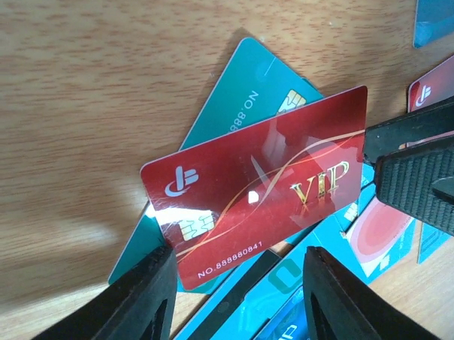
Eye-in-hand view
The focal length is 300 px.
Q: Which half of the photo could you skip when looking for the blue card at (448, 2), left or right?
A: Left.
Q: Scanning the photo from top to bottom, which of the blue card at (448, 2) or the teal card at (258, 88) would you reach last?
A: The teal card.
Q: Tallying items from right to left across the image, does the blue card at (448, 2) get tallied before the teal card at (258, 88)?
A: Yes.
